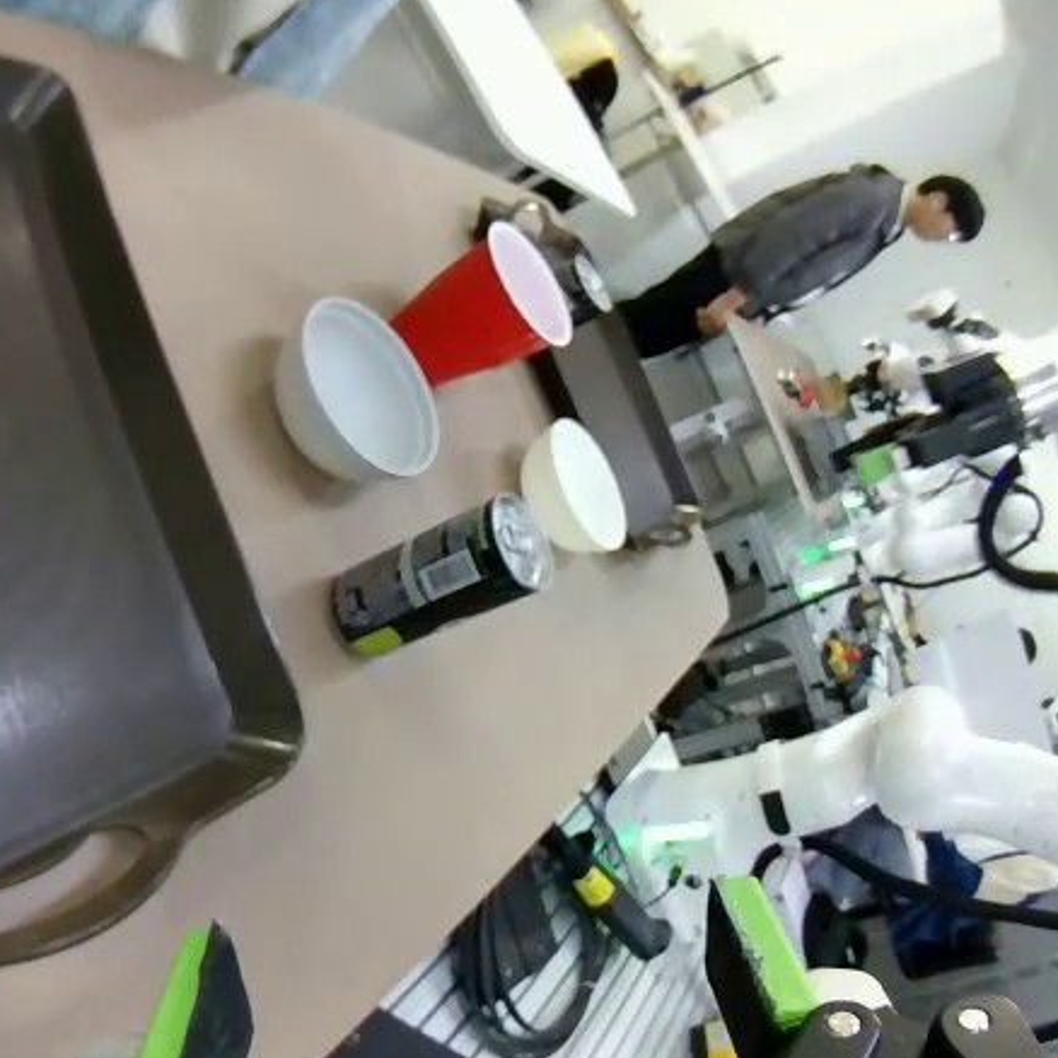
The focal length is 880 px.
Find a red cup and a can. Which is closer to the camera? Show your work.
Red cup: pixel (493, 310), depth ≈ 55.0 cm
Can: pixel (481, 559), depth ≈ 41.3 cm
Depths: 41.3 < 55.0
Answer: can
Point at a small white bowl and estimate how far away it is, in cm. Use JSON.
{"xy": [385, 399], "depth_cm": 54.5}
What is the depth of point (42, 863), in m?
0.302
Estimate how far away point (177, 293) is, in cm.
46.6
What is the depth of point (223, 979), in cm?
11.3
